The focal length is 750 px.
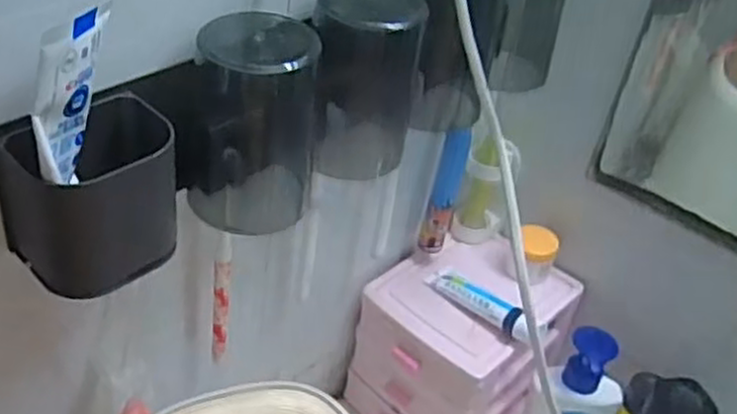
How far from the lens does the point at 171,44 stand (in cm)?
38.5

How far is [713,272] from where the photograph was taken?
2.174 ft

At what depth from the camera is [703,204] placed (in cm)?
92.1

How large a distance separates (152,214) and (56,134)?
63 mm

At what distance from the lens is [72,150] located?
1.091ft

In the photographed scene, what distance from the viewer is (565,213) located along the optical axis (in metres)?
0.721

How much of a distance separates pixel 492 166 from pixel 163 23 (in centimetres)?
42.1

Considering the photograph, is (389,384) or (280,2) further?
(389,384)

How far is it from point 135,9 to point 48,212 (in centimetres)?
11.3

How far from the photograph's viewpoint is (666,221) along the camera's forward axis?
2.175 ft

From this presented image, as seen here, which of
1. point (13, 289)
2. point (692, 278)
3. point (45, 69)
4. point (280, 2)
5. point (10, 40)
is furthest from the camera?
point (692, 278)

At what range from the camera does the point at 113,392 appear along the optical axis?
0.461m

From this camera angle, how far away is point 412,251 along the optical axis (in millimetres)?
741

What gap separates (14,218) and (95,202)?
0.205 ft

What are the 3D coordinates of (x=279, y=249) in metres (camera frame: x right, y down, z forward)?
(-0.070, 0.032, 0.574)

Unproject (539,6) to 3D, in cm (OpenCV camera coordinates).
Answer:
(11.9, -14.4, 55.5)

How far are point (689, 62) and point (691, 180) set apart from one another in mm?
167

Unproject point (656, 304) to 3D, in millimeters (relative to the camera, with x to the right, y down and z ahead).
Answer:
(246, 84, 710)

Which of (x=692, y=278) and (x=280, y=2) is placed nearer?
(x=280, y=2)

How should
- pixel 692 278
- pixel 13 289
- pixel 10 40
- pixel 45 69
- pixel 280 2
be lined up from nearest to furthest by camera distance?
pixel 45 69 → pixel 10 40 → pixel 13 289 → pixel 280 2 → pixel 692 278

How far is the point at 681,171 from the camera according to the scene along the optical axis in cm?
99.3

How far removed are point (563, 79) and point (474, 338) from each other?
0.233 m
